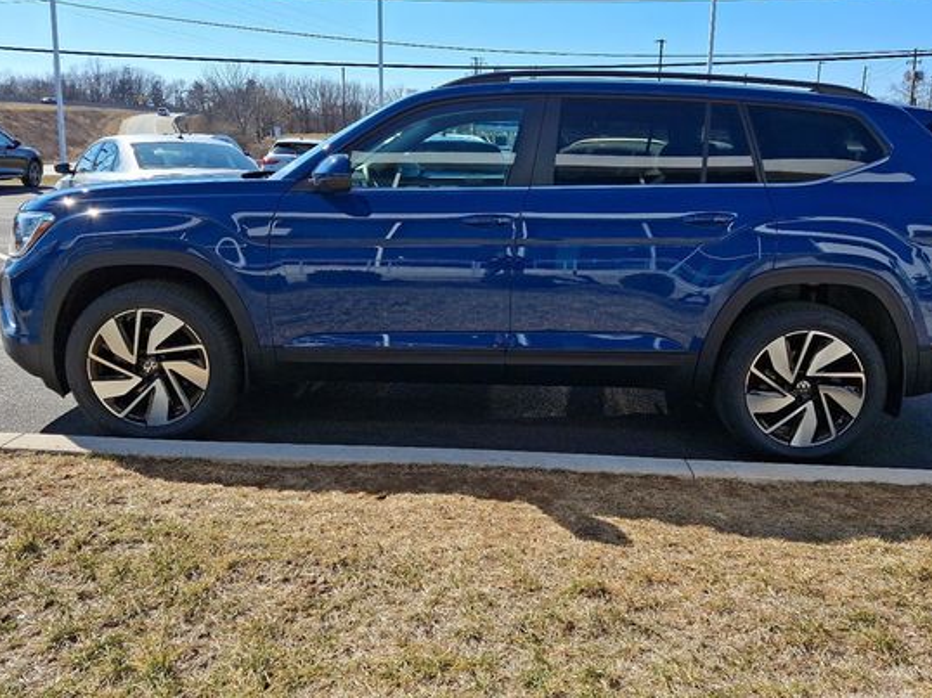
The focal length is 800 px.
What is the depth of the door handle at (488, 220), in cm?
348.8
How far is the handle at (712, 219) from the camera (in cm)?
349.8
